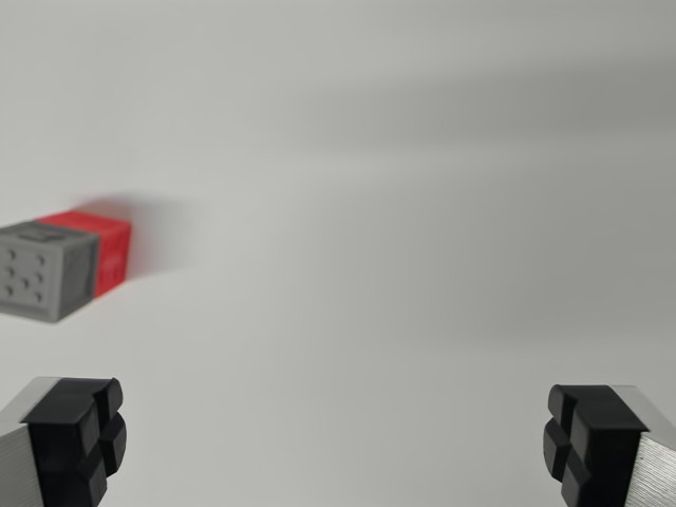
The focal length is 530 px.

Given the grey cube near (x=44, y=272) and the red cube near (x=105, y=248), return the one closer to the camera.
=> The grey cube, I think.
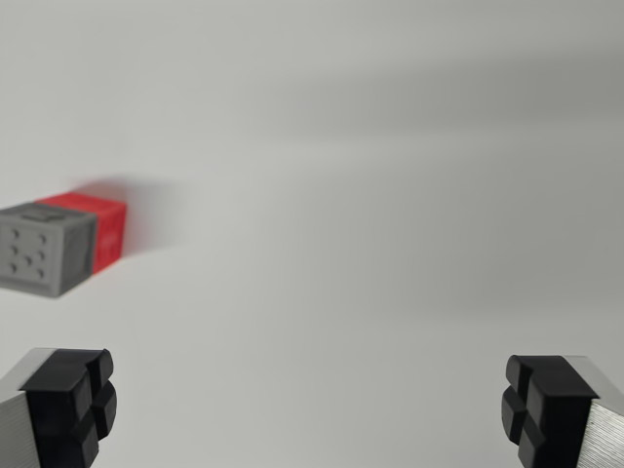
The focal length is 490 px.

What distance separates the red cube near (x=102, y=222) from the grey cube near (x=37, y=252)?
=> About 6.3 centimeters.
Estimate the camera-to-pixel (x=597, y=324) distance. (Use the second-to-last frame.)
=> About 46.3 centimeters.
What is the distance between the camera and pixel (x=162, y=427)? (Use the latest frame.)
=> Estimated at 49.1 centimeters.
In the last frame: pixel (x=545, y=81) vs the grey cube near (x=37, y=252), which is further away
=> It's pixel (x=545, y=81).
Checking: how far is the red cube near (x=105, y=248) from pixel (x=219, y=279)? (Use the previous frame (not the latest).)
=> Just about 9.3 centimeters.
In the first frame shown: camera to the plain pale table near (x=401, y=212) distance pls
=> The plain pale table near (x=401, y=212) sits about 44.8 centimeters away.
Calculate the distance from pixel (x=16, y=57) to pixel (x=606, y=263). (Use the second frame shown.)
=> approx 54.9 centimeters
